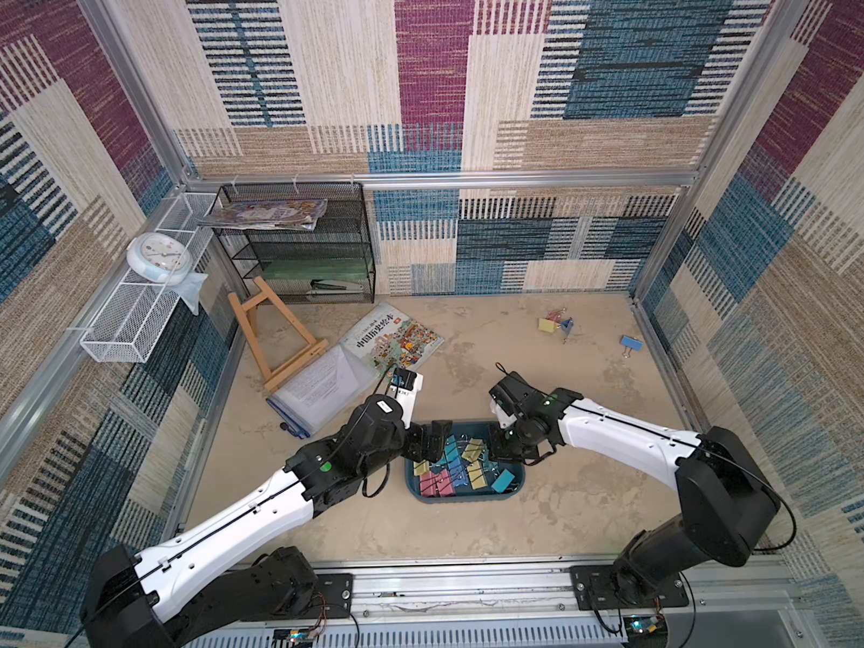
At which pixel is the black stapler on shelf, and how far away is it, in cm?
(317, 284), 112.4 cm
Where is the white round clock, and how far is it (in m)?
(169, 260), 0.772 m
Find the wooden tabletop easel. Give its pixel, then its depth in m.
(272, 382), 0.992 m
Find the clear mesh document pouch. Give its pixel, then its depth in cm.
(315, 399), 100.5 cm
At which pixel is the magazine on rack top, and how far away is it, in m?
(303, 214), 0.884 m
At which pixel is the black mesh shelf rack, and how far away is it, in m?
(331, 262), 1.103 m
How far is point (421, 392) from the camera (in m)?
0.680
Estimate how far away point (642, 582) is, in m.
0.645
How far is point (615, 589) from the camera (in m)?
0.734
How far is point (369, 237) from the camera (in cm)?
106.7
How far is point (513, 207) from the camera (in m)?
1.046
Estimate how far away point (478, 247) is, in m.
1.137
